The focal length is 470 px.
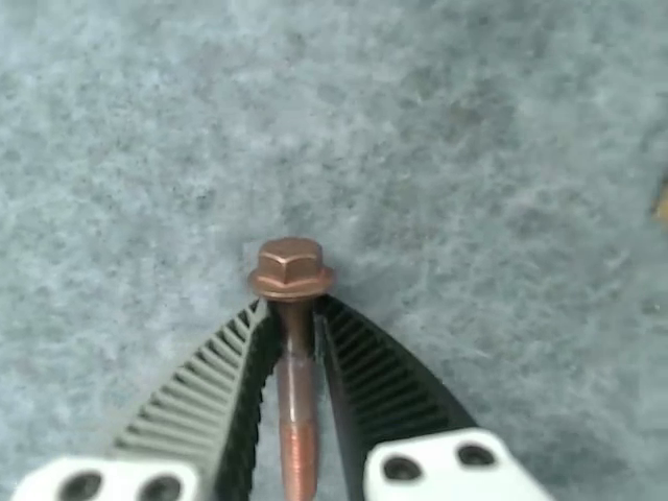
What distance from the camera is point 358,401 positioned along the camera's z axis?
9.0 centimetres

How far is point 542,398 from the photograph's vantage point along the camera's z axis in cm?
13.4

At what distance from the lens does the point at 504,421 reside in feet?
0.441

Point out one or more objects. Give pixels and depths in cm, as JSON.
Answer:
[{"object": "bolt", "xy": [290, 273], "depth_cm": 10.6}]

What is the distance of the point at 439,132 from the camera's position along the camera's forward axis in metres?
0.120

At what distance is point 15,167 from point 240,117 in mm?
58

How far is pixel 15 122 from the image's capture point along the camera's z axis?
116 mm

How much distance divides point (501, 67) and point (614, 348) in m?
0.083

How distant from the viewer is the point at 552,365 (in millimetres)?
132

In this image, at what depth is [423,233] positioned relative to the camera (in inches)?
4.91

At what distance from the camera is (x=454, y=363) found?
0.430 feet

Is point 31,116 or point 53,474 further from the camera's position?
point 31,116

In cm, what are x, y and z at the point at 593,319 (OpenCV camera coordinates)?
(7.2, 1.9, 13.1)

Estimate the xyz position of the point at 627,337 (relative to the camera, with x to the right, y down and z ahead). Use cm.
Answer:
(8.2, 2.4, 13.2)

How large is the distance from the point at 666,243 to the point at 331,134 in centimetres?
9.5

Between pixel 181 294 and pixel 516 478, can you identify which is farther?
pixel 181 294

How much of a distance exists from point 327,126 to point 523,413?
0.318 ft
